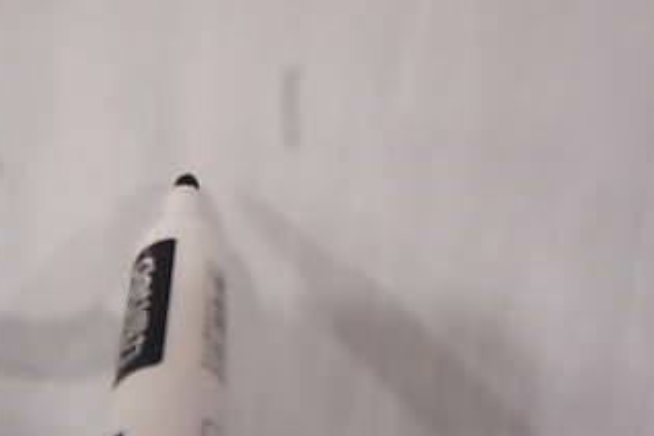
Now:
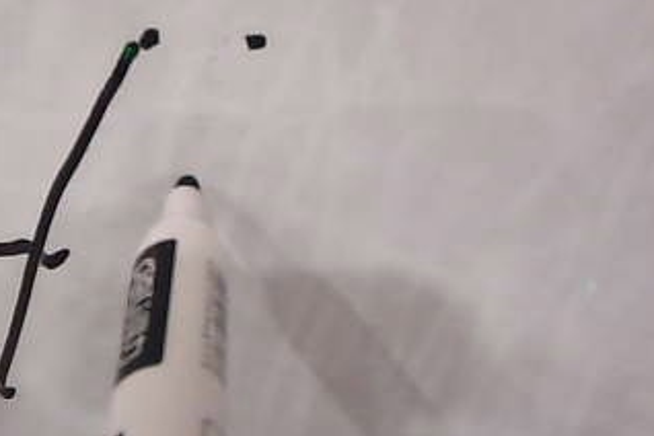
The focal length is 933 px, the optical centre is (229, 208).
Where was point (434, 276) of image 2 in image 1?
[494, 296]
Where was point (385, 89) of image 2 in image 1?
[421, 124]
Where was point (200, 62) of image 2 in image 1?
[240, 122]
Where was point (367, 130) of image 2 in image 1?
[408, 165]
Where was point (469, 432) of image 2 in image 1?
out of view
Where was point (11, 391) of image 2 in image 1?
out of view
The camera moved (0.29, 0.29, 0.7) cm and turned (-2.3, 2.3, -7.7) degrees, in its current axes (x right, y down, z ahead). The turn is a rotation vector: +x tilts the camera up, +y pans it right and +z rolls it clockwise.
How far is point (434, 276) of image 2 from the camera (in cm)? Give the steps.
In image 1: (494, 296)
Lens distortion: small
Without the rotation = (494, 296) rotated by (2.3, -2.3, 7.7) degrees = (442, 289)
Shift in y = 289 − 276 = 13 px
Pixels from centre = 289 − 208 = 81 px
Depth = (focal length × move down − pixels from centre × move ahead) ÷ shift = (933 × 0.29 − 81 × 0.7) ÷ 13 = (270.57 − 56.7) ÷ 13 = 213.87 ÷ 13 = 16.5 cm
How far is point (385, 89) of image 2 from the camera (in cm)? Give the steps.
In image 1: (421, 124)
Lens distortion: small
Without the rotation = (421, 124) rotated by (2.3, -2.3, 7.7) degrees = (395, 111)
Shift in y = 111 − 89 = 22 px
Pixels from centre = 111 − 208 = -97 px
Depth = (focal length × move down − pixels from centre × move ahead) ÷ shift = (933 × 0.29 − (-97) × 0.7) ÷ 22 = (270.57 − (-67.9)) ÷ 22 = 338.47 ÷ 22 = 15.4 cm
